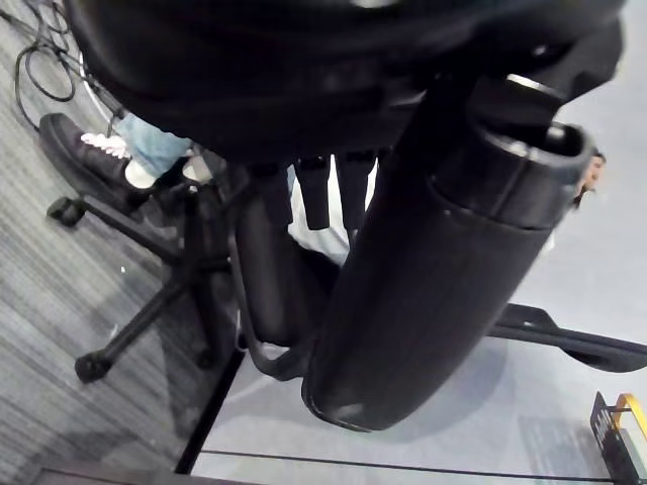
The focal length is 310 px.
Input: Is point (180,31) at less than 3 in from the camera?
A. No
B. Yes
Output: B
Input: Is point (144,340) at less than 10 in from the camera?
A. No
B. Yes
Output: A
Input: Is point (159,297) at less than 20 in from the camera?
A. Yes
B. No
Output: B
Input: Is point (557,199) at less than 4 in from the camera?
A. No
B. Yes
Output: B
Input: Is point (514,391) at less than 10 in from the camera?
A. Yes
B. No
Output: B
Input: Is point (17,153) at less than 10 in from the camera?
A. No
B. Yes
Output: A
